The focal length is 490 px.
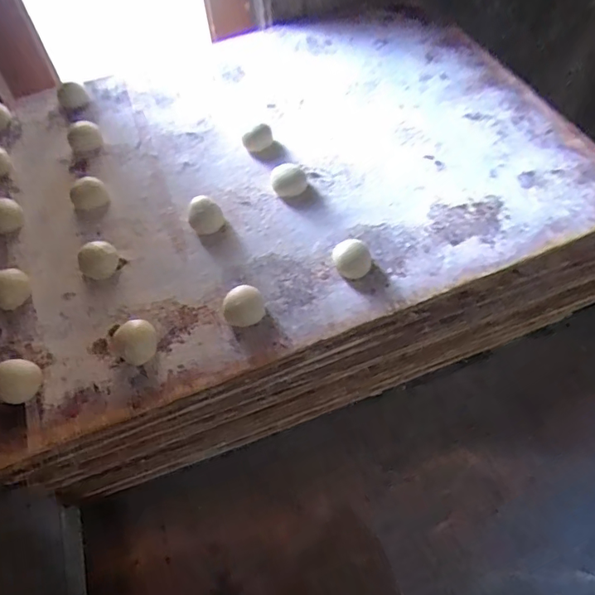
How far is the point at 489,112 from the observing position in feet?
1.745

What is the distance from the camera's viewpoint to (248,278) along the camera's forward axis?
420mm

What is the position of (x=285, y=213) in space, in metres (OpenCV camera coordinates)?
(-0.011, -0.078, 0.460)

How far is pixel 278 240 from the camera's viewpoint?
17.35 inches

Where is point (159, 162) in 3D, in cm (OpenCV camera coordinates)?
(-14.2, -13.9, 50.9)

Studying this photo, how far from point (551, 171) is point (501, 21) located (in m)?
0.473

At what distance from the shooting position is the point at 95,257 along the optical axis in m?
0.426

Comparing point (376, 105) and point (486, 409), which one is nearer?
point (486, 409)

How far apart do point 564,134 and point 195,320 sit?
1.370ft

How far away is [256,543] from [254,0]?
2.040 feet

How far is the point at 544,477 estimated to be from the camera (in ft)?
1.427

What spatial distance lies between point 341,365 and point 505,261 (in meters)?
0.165

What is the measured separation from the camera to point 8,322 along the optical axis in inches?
16.26

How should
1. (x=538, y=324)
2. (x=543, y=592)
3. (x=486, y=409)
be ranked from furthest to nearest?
(x=538, y=324), (x=486, y=409), (x=543, y=592)

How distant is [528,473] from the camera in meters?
0.438

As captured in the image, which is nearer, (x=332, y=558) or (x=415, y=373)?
(x=332, y=558)

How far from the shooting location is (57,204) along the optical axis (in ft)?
1.529

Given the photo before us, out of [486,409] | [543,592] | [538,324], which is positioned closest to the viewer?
[543,592]

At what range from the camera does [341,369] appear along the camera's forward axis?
1.419ft

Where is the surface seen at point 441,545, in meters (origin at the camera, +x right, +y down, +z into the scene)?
(0.120, 0.207, 0.412)

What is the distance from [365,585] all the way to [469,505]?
111 millimetres

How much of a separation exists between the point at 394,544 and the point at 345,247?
10.01 inches

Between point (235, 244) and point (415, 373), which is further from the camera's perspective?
point (415, 373)
